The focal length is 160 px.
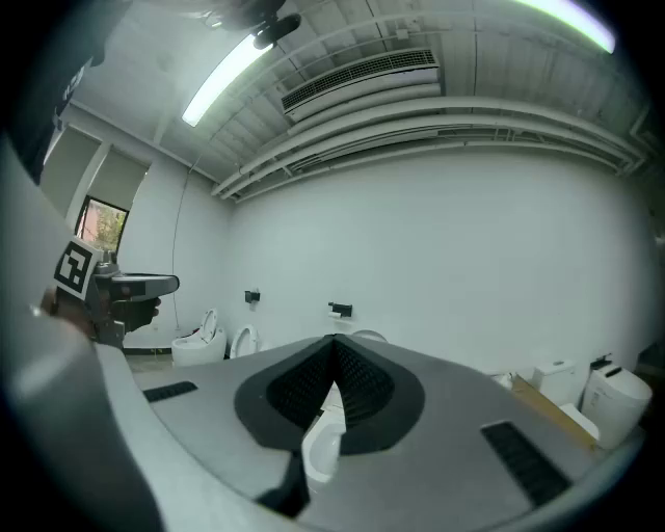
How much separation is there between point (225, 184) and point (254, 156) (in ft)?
2.070

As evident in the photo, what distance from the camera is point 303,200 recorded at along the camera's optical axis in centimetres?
184.1

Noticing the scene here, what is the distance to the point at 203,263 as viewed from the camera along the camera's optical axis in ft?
7.240

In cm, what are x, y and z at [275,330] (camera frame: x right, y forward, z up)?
(-65.3, 158.2, -79.6)

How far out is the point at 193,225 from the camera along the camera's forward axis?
2093 mm

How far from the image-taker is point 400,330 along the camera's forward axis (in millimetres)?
1061

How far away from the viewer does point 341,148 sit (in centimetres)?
151.0

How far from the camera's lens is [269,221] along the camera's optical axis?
205.8 cm

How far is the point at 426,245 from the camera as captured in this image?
1.122m

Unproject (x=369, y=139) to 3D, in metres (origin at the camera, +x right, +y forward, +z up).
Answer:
(0.347, 1.360, 1.212)

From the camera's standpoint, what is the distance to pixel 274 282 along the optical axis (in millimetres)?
1746

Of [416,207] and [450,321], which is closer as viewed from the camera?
[450,321]

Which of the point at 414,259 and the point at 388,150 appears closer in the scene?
the point at 414,259

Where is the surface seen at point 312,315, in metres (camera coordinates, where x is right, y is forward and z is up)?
(-0.217, 1.425, -0.534)

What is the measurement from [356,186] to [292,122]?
1.117m

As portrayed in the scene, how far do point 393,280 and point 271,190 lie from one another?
2176 mm

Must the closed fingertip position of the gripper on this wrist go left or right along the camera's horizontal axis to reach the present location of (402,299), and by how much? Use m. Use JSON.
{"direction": "right", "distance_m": 0.514}

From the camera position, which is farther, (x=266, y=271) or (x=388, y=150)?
(x=266, y=271)

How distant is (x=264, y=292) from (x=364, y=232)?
1.354 m

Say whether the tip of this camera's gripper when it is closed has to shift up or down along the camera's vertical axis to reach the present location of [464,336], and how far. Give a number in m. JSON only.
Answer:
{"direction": "down", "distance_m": 0.486}

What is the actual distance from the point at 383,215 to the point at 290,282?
115.0cm

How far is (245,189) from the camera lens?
262.9 cm

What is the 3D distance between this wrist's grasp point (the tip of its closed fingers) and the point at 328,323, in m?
1.333

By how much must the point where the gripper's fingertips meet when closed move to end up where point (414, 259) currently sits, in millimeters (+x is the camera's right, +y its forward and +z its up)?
(617, 1036, 49)

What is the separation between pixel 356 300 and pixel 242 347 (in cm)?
122.6

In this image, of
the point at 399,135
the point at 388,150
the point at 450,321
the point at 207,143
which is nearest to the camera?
the point at 450,321

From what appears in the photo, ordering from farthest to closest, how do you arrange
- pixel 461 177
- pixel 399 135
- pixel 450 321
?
pixel 399 135 > pixel 461 177 > pixel 450 321
